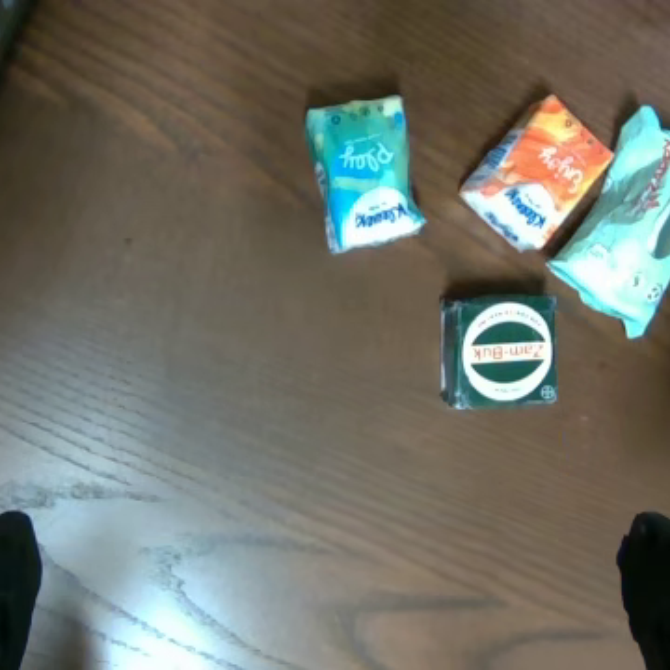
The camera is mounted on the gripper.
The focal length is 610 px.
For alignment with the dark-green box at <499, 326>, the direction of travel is right.
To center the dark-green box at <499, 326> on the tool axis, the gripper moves 98 millimetres to the right and 73 millimetres down.
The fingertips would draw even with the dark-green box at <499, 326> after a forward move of 237 millimetres.
